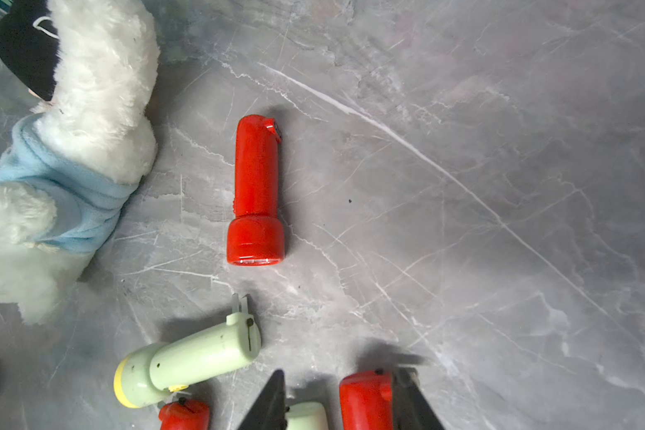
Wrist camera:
For alignment with the plush toy @ (25, 226), would you move the gripper left or right?
left
How far does the TCP still need to travel forward to reach the level of the plush toy @ (25, 226) (mm)? A rough figure will do.
119
Is the red flashlight @ (256, 234) within 32mm of the gripper's line of approach?
no
Tell me how far into the scene the red flashlight @ (256, 234) sits, measured from the camera. I need it in mm. A rough figure will do.
217
